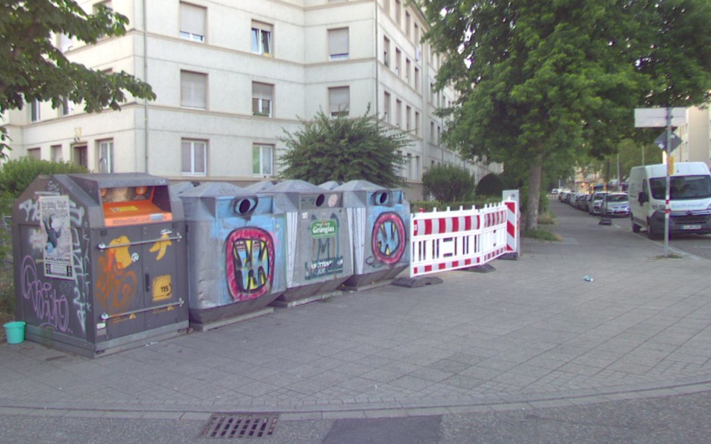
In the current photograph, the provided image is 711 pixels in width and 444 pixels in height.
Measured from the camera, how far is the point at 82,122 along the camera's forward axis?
94.1ft

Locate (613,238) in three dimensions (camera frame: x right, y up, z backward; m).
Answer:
(8.35, -0.51, -22.24)

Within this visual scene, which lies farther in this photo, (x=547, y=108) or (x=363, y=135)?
(x=363, y=135)

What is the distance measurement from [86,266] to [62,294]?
0.60 m

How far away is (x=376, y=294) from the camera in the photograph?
914 cm

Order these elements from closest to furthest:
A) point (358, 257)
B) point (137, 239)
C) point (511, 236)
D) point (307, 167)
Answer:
point (137, 239)
point (358, 257)
point (511, 236)
point (307, 167)

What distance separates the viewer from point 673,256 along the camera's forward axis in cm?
1493

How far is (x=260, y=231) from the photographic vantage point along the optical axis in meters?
7.58

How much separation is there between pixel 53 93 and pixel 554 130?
16666 millimetres

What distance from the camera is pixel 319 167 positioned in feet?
62.7

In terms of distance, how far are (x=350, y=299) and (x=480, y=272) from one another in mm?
3553

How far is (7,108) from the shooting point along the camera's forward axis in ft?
29.8

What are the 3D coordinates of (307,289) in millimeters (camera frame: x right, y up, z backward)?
(-664, -883, -8670)

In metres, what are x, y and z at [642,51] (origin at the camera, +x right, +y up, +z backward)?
(7.90, 4.61, -18.82)

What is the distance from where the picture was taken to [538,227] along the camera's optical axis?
20.8 m

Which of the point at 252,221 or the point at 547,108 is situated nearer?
the point at 252,221

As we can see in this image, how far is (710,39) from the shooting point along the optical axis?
1862 centimetres

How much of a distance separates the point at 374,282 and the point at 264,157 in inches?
921

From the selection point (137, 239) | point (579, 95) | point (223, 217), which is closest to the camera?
point (137, 239)

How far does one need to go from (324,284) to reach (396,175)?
11.1 m

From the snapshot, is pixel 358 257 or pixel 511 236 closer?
pixel 358 257

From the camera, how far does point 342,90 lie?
34.0 meters

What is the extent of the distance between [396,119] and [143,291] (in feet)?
109
